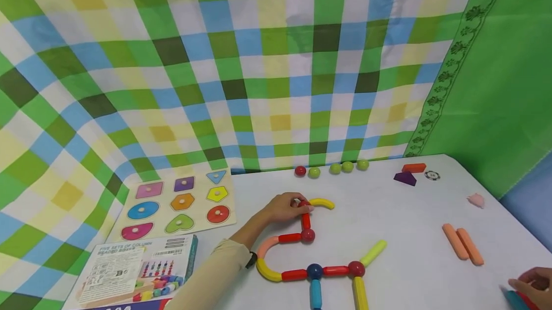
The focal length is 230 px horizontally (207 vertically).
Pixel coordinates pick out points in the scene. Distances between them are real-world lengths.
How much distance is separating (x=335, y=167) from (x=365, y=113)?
19.6 cm

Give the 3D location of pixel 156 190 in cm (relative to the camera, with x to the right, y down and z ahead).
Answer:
(-35.3, 11.8, 69.6)

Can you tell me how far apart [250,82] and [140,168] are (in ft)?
1.44

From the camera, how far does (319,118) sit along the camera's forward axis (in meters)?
0.60

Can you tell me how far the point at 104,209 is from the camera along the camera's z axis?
60.2 centimetres

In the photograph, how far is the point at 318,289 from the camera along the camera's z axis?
0.43m

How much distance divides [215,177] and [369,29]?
576mm

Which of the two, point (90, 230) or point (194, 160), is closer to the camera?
point (90, 230)

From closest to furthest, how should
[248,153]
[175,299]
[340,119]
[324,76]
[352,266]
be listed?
[175,299], [352,266], [324,76], [340,119], [248,153]

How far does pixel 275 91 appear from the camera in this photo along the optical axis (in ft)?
1.78

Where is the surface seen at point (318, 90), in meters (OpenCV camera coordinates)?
(0.100, -0.167, 0.542)

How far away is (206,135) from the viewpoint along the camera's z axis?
64.0cm

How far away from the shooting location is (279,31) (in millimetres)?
449

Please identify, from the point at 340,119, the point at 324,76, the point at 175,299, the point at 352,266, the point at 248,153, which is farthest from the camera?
the point at 248,153

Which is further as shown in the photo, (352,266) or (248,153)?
(248,153)

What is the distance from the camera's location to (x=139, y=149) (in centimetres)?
65.8

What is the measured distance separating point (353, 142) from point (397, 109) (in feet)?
0.49

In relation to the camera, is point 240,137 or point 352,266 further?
point 240,137

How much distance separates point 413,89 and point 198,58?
51.3 centimetres

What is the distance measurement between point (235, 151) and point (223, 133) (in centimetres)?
7.7

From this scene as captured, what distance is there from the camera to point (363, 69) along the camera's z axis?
504 millimetres

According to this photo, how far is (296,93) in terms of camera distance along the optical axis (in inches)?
21.43

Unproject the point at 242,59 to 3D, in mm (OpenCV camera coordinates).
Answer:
(-70, -224, 499)
